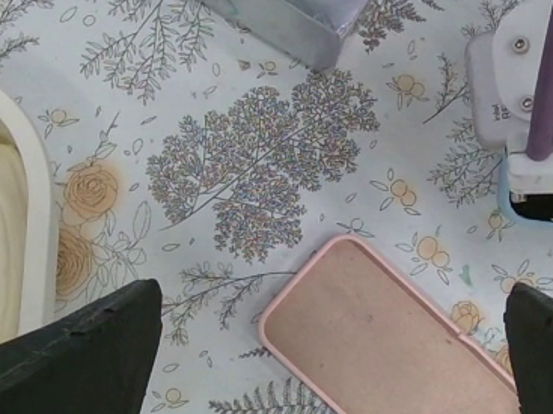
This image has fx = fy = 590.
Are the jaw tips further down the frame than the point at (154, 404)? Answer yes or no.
No.
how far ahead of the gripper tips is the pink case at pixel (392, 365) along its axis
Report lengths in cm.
The along-axis distance from the fingertips to the pink case at pixel (392, 365) works out to 6.2 centimeters.
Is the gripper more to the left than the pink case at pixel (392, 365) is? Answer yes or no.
Yes
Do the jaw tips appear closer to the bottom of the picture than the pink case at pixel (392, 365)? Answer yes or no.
No.
